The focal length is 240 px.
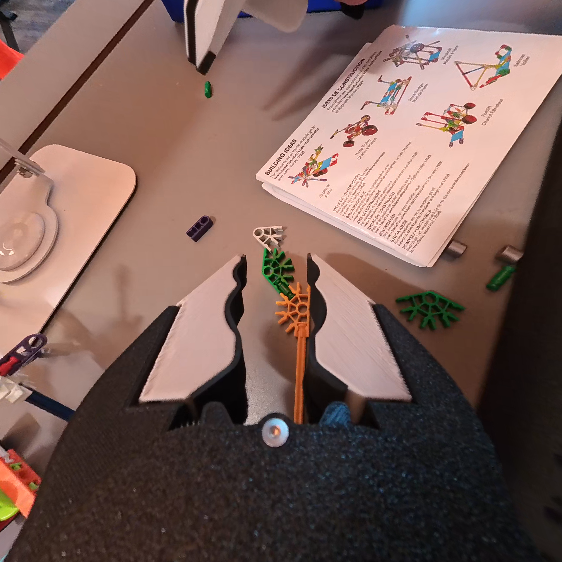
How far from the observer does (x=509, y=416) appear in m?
0.116

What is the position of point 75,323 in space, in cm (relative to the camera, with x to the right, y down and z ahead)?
(-17.3, 3.6, 19.9)

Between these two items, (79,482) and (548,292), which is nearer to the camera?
(79,482)

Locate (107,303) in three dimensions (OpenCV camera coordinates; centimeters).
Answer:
(-14.7, 1.9, 19.9)

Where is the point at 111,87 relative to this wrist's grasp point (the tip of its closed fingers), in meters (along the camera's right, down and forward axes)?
(-0.212, -0.226, 0.143)

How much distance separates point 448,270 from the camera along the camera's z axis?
0.509 ft

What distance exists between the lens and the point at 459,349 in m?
0.140

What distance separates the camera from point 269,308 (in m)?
0.171

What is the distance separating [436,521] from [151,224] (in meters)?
0.245

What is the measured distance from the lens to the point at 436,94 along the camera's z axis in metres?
0.178

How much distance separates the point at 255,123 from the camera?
22.9 cm

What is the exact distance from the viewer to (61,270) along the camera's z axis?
0.706ft

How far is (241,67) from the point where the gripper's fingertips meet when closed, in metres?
0.246

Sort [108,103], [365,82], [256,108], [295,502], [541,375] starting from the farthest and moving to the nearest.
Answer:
[108,103] → [256,108] → [365,82] → [541,375] → [295,502]

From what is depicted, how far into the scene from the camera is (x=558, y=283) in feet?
0.414

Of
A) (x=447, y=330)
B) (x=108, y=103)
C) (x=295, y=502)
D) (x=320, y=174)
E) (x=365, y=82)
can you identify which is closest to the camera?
(x=295, y=502)

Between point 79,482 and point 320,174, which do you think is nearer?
point 79,482

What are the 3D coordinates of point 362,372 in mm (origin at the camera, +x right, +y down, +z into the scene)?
(23, 26, 68)

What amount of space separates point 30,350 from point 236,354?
148 millimetres

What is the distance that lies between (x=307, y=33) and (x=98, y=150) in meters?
0.261

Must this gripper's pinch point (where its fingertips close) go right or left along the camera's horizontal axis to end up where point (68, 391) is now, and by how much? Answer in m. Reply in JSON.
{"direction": "left", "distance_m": 0.163}

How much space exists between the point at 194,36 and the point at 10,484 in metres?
0.266

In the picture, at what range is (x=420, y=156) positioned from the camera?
16.4 cm

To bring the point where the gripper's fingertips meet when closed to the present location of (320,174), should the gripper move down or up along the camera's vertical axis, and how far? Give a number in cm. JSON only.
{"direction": "up", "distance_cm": 6.6}

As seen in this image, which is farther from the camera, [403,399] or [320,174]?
[320,174]

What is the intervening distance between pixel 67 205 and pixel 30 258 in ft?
0.202

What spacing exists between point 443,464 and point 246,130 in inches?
10.44
